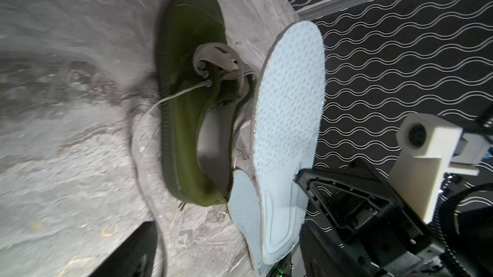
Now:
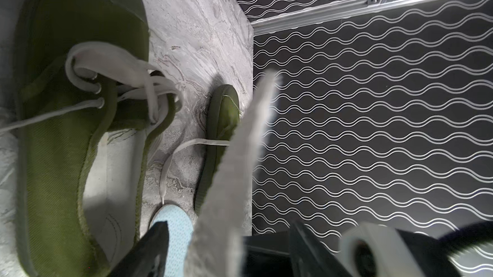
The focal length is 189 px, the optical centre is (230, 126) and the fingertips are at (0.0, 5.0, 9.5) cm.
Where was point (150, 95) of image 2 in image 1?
[240, 76]
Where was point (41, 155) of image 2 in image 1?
[178, 117]
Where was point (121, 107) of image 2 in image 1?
[222, 85]
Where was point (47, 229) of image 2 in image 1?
[183, 162]
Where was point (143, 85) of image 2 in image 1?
[235, 69]
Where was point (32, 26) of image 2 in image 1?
[170, 38]
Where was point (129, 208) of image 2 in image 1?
[223, 157]
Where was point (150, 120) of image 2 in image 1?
[238, 94]
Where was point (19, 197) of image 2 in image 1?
[163, 144]
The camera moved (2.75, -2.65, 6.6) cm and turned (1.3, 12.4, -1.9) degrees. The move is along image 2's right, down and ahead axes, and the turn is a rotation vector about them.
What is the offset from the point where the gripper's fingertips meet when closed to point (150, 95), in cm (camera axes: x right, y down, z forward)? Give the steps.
Same point in image 1: (240, 76)
Lens distortion: small
Without the rotation = (240, 76) rotated by (-1.3, -12.4, 1.9) degrees = (200, 80)
Disparity in x = 200 - 150 = 50 px
Pixels from centre = 200 - 230 = -30 px
Depth = (focal length * move right - pixels from centre * move ahead) / disparity = (189 * 2.75 - (-30) * 6.6) / 50 = (519.75 - (-198)) / 50 = 717.75 / 50 = 14.4 cm
Right of the camera ~ -6.1 cm
Down from the camera ~ -2.2 cm
From the fingertips = (right, down, depth) - fingertips = (-6.1, -2.2, 14.4) - (0.0, 5.0, 9.5) = (-6.1, -7.2, 4.9) cm
Is that point where the fingertips would close? no
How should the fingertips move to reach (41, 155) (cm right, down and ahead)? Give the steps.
Same point in image 1: (178, 117)
Lens distortion: small
Without the rotation = (178, 117) rotated by (-1.3, -12.4, 1.9) degrees = (131, 118)
Disparity in x = 131 - 41 = 90 px
Pixels from centre = 131 - 230 = -99 px
Depth = (focal length * move right - pixels from centre * move ahead) / disparity = (189 * 2.75 - (-99) * 6.6) / 90 = (519.75 - (-653.4)) / 90 = 1173.15 / 90 = 13.0 cm
Right of the camera = (x - centre x) * depth / focal length = (41 - 230) * 13.0 / 189 = -13.0 cm
Down from the camera = (y - centre y) * depth / focal length = (155 - 126) * 13.0 / 189 = 2.0 cm
From the fingertips = (right, down, depth) - fingertips = (-13.0, 2.0, 13.0) - (0.0, 5.0, 9.5) = (-13.0, -3.0, 3.5) cm
Is that point where the fingertips would close? no
